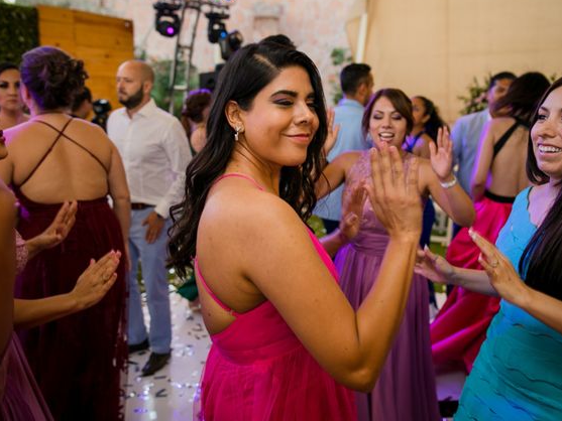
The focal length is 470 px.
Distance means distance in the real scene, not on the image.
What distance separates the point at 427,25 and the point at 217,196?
677 centimetres

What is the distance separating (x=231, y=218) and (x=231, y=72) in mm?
455

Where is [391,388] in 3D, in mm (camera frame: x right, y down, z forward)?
(516, 829, 2192)

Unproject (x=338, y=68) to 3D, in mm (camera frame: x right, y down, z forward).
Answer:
(1420, -3508, 11645)

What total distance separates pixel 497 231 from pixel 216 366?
8.17 ft

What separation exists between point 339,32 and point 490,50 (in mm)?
5460

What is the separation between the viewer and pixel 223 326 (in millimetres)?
1159

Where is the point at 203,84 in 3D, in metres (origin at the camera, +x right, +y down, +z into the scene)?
(-1.09, -1.78, 6.57)

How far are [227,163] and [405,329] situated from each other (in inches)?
54.8

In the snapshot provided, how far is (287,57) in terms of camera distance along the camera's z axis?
123 centimetres

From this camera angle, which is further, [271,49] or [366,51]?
[366,51]

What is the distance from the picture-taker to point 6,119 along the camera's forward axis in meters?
3.15

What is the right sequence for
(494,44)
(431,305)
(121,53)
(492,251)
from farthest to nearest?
1. (121,53)
2. (494,44)
3. (431,305)
4. (492,251)

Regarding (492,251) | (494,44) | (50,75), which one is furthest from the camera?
(494,44)

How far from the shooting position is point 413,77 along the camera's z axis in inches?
281

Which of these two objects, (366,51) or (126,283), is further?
(366,51)

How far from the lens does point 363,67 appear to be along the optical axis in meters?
4.16

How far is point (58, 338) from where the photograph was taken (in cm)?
225

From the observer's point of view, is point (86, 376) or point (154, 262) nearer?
point (86, 376)

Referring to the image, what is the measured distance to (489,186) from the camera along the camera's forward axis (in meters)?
3.22

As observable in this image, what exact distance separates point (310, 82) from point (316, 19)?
436 inches

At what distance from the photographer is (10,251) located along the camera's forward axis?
3.02ft

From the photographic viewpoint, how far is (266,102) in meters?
1.21
